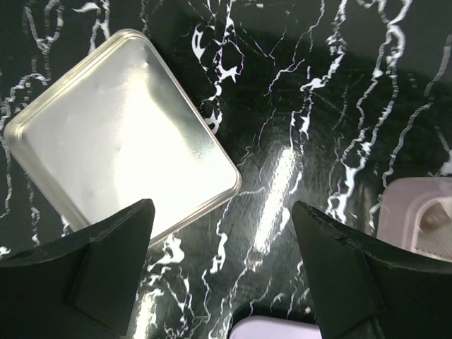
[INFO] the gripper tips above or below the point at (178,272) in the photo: Above
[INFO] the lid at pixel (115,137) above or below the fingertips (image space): Above
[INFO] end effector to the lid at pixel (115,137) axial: 128 millimetres
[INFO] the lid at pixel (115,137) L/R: Left
